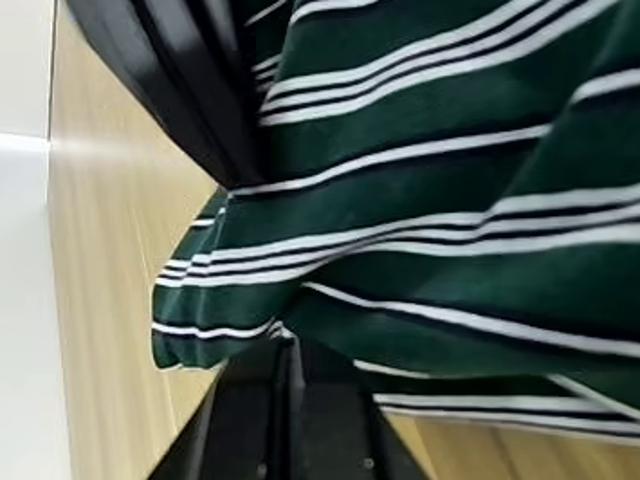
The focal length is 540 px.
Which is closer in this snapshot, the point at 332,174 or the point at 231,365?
the point at 231,365

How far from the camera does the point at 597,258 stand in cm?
8.7

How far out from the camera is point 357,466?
0.064m

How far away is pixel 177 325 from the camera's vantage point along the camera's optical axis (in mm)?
148

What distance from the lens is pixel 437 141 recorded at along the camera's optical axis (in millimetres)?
114

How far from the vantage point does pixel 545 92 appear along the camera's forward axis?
10.2 cm

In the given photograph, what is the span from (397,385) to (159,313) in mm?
79

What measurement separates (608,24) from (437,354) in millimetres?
61

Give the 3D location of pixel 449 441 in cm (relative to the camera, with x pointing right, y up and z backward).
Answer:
(2.8, -4.4, -11.7)

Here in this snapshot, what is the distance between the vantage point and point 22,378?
0.662 metres

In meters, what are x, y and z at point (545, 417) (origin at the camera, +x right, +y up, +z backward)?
(0.039, -0.031, -0.097)

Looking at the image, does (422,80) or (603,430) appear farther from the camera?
(422,80)

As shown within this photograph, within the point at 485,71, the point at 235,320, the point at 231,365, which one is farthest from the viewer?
the point at 235,320

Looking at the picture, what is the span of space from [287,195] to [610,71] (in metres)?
0.071

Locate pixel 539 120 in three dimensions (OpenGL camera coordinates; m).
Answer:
(0.038, 0.021, -0.101)

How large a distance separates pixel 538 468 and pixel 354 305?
0.048 m

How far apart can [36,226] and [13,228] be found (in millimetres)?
32

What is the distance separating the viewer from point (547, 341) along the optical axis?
0.091m

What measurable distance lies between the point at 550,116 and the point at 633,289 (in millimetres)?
35

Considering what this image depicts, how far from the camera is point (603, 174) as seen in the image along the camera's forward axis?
0.084 m

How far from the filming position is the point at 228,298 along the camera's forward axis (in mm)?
135

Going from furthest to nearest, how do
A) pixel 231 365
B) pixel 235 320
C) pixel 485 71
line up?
pixel 235 320 > pixel 485 71 > pixel 231 365

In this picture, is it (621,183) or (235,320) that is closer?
(621,183)
